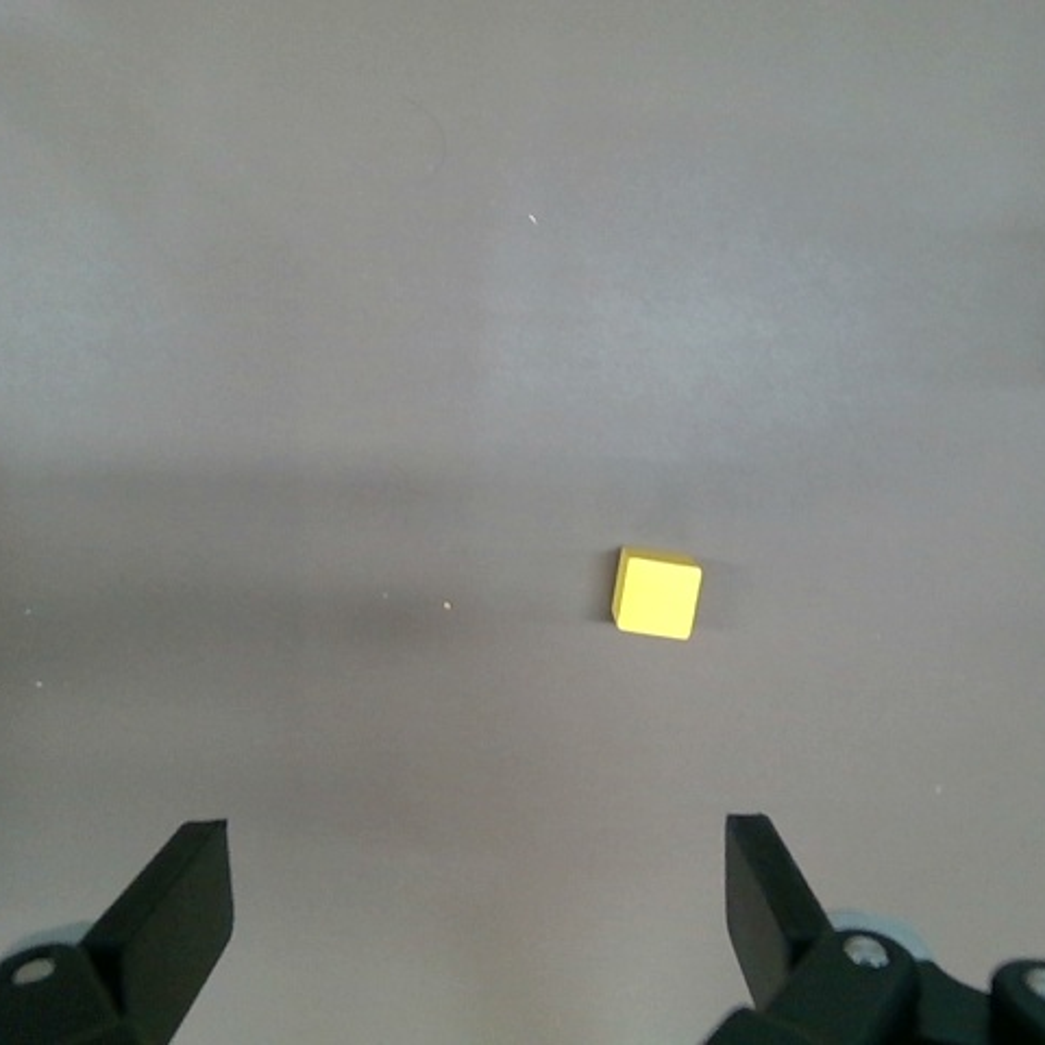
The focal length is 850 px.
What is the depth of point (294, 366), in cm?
58.3
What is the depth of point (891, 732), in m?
0.617
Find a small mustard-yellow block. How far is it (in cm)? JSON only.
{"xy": [656, 582], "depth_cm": 55.8}
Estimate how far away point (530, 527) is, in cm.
59.8
